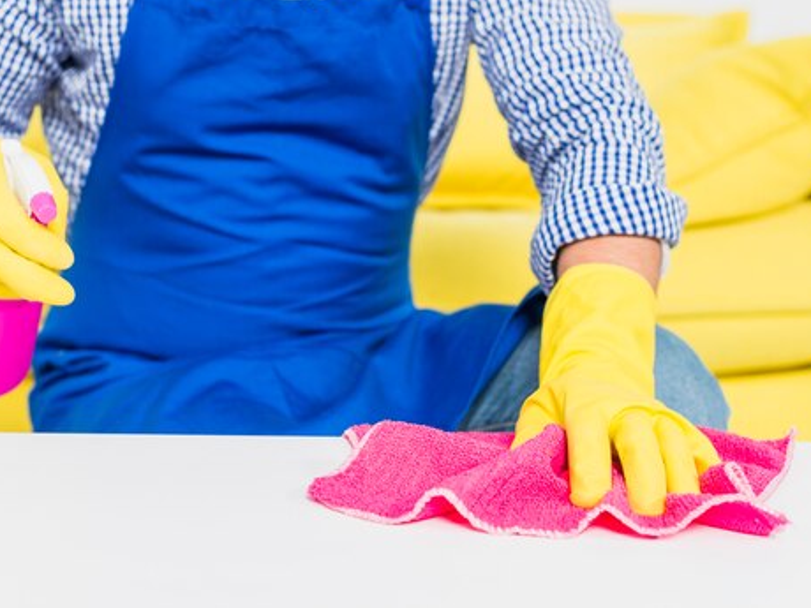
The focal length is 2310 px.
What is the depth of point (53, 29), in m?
2.122
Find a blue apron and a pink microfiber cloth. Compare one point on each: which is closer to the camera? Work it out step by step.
Blue apron: pixel (263, 224), depth ≈ 207.9 cm
Pink microfiber cloth: pixel (535, 485), depth ≈ 155.5 cm
Comparison: 155.5 < 207.9
Closer: pink microfiber cloth
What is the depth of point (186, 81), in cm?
207.7
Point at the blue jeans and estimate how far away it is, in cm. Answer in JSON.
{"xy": [667, 372], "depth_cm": 190.2}
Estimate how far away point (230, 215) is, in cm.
207.5
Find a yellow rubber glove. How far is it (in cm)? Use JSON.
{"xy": [610, 392], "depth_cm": 168.5}
